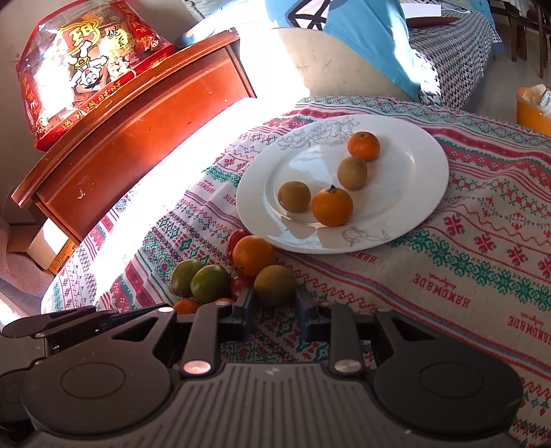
The range from the camera to the white plate at (x=423, y=193) is 170 mm.
The 3D distance between the white plate at (x=423, y=193) and the brown kiwi at (x=275, y=284) comes to 131 mm.
Looking through the camera, the brown kiwi at (x=275, y=284) is about 142 mm away.
The spot at (x=316, y=125) sits 293 mm from the camera.
The range from the camera to the spot at (x=359, y=59) is 272 mm.
